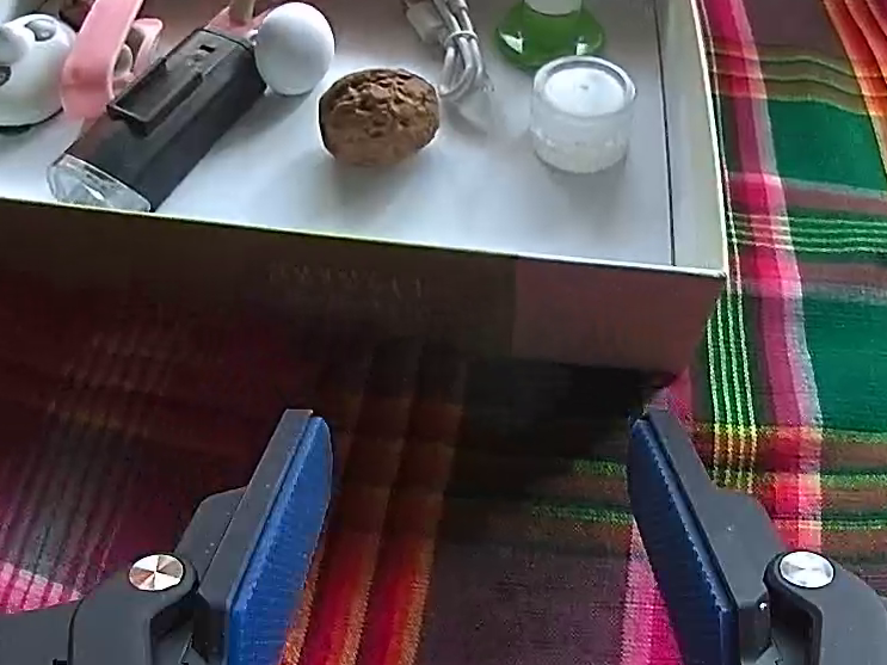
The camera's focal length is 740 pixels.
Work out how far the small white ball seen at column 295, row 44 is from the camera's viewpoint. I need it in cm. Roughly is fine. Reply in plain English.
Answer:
The depth of the small white ball seen at column 295, row 44 is 19 cm.
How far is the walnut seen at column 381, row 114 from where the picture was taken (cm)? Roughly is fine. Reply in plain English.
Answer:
Seen from the camera, the walnut seen at column 381, row 114 lies at a depth of 17 cm.
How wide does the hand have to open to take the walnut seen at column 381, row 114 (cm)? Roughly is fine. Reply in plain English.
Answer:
The walnut seen at column 381, row 114 measures 3 cm across.
